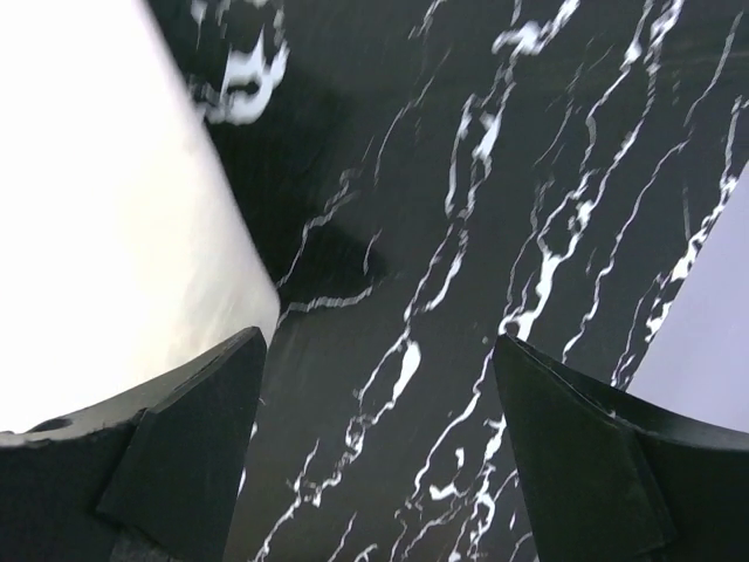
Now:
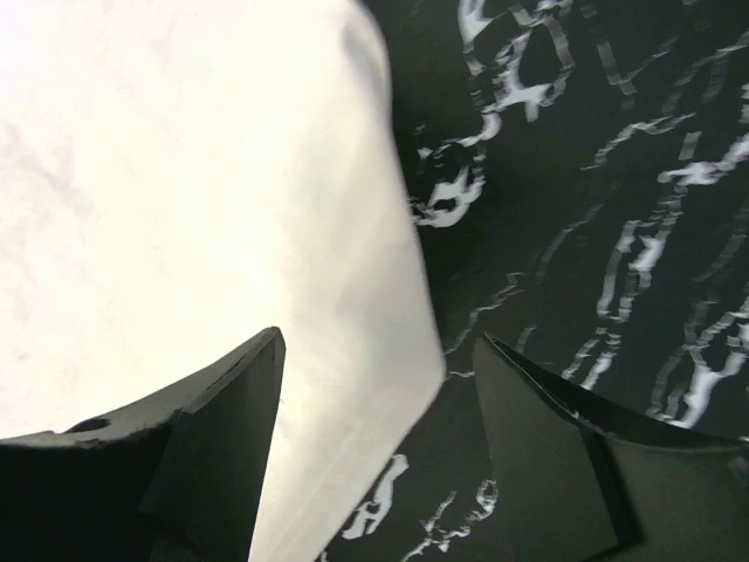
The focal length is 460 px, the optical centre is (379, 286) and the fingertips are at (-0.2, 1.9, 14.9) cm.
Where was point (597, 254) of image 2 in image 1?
[435, 142]
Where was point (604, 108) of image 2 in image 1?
out of view
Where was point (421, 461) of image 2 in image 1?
[277, 417]
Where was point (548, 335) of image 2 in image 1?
[394, 242]
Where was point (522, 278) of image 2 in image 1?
[354, 178]
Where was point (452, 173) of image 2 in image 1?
[249, 46]
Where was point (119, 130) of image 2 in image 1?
out of view
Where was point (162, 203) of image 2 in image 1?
out of view
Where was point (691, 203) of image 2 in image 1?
[522, 73]
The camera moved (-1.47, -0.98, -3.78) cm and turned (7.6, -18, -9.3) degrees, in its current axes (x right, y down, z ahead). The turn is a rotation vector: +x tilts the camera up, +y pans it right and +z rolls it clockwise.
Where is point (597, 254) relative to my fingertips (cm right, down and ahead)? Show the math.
In image 1: (435, 142)
Lens distortion: small
Corrected for the turn = (435, 142) rotated by (-7.6, 18, 9.3) degrees = (608, 220)
Shift in y = 220 - 254 = -34 px
Pixels from centre = 220 - 286 = -66 px
Depth = (focal length * move down - pixels from centre * move ahead) / shift = (460 * (-0.98) - (-66) * (-3.78)) / (-34) = (-450.8 - 249.48) / (-34) = -700.28 / (-34) = 20.6 cm
Right of the camera = (x - centre x) * depth / focal length = (597 - 379) * 20.6 / 460 = 9.8 cm
Down from the camera = (y - centre y) * depth / focal length = (254 - 286) * 20.6 / 460 = -1.4 cm
Offset = (right, down, depth) - fingertips = (9.8, -1.4, 20.6) - (-0.2, 1.9, 14.9) = (10.0, -3.3, 5.7) cm
Between the fingers? no
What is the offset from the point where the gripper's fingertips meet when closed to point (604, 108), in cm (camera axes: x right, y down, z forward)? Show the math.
In image 1: out of view, so can't triangulate
Estimated depth ~ 18.7 cm
Right of the camera ~ 9.3 cm
Down from the camera ~ -7.3 cm
Offset = (right, down, depth) - fingertips = (9.3, -7.3, 18.7) - (-0.2, 1.9, 14.9) = (9.5, -9.2, 3.8) cm
Between the fingers? no
